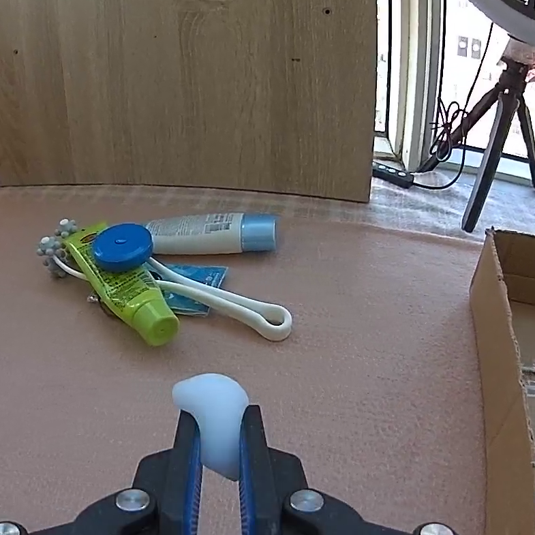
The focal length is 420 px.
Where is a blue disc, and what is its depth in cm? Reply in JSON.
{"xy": [120, 248], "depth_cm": 32.2}
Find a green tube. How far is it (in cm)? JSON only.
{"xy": [131, 294], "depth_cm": 29.9}
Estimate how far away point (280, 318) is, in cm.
30.3
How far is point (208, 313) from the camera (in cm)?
32.8
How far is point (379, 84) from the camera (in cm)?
47.7
